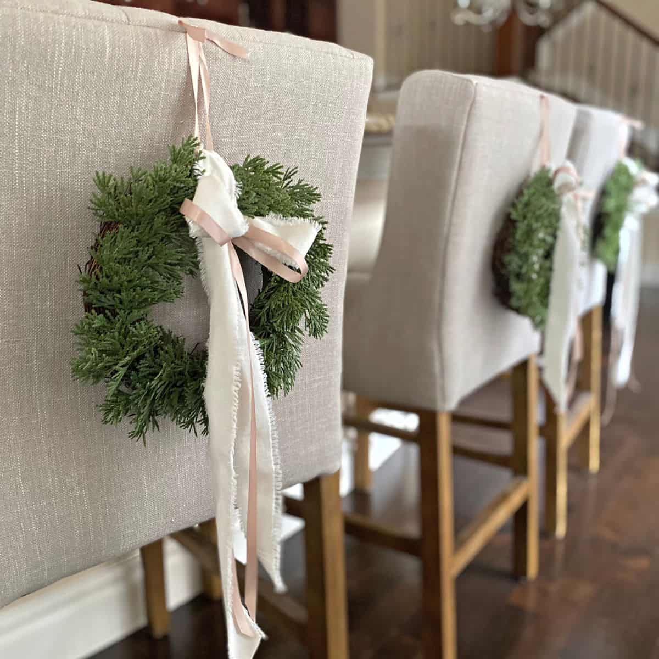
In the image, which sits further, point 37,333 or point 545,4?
point 545,4

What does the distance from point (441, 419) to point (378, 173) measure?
576 millimetres

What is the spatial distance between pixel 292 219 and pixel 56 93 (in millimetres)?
195

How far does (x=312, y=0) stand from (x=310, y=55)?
11.5 feet

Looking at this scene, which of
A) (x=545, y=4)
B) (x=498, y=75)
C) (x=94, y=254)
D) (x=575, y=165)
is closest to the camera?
(x=94, y=254)

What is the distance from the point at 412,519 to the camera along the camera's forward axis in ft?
5.53

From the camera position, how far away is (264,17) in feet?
11.8

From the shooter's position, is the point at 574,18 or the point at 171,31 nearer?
the point at 171,31

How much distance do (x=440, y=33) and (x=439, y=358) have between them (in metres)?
4.29

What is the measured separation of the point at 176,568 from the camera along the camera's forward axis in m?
1.34

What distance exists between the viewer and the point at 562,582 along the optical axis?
1.42m

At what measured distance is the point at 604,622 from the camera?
4.19 ft

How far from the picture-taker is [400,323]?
3.43 ft

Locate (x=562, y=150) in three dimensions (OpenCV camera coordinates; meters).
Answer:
(0.41, -0.31, 1.23)

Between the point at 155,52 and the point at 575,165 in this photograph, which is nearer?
the point at 155,52

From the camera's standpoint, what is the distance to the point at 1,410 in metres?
0.53

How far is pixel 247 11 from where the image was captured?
3.55m

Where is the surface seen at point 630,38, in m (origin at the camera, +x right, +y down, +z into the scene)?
(2.14, -2.07, 5.00)

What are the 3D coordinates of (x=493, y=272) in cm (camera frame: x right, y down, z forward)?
(25, -9, 106)

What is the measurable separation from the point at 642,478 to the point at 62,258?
174 centimetres

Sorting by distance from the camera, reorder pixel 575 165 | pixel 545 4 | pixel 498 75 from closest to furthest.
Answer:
pixel 575 165, pixel 545 4, pixel 498 75

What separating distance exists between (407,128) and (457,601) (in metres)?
0.90

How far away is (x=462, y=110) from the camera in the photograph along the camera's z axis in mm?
888
